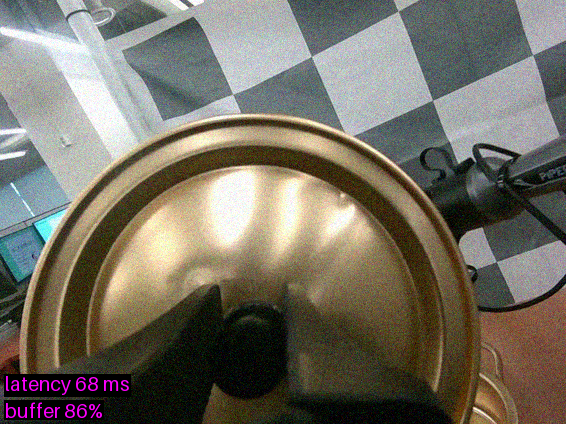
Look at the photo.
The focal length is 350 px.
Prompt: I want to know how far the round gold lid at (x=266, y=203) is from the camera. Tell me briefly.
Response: 0.148 metres or so.

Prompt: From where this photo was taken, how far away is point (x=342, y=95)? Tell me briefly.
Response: 0.611 metres.

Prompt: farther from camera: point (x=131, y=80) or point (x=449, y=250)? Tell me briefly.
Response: point (x=131, y=80)

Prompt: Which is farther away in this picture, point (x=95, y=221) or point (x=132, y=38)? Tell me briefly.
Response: It's point (x=132, y=38).

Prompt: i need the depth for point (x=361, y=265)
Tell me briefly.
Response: 0.145 metres or so.

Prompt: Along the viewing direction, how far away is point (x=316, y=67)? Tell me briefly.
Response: Depth: 0.608 metres.

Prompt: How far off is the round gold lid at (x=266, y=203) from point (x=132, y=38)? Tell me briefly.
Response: Straight line: 0.652 metres.

